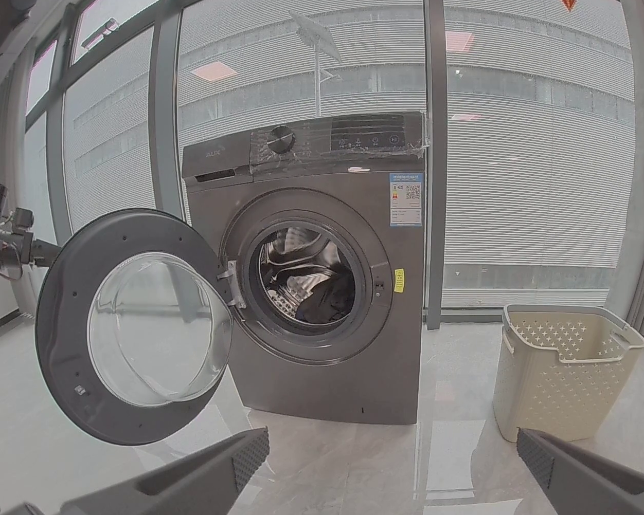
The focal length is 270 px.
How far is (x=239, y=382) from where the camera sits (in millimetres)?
813

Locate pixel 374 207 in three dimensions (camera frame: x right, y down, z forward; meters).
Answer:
(0.105, -0.105, 0.546)

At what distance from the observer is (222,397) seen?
0.930 metres

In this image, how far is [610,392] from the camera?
1.207ft

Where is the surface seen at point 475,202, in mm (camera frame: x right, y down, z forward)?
(676, -269, 1081)

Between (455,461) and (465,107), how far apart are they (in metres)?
1.326

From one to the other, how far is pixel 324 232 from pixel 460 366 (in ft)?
2.577

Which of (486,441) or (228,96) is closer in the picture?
(486,441)

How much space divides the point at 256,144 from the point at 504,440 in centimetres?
100.7

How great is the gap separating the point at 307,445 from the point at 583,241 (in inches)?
59.82

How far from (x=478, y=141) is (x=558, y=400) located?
105.7 cm

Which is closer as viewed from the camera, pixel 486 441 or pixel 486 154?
pixel 486 441

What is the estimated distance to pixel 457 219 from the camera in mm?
1126

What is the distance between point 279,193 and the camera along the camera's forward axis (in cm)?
61.1

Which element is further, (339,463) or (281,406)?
(281,406)

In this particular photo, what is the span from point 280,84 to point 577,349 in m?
1.711

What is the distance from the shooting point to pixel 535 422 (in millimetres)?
464

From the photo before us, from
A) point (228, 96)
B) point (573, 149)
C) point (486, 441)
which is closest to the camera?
point (486, 441)

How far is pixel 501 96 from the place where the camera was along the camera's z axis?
91.5cm

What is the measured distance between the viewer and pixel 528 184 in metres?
0.975

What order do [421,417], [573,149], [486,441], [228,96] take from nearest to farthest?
[486,441] → [421,417] → [573,149] → [228,96]

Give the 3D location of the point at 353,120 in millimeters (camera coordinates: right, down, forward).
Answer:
(54, -280, 520)

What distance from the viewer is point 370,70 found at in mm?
1149
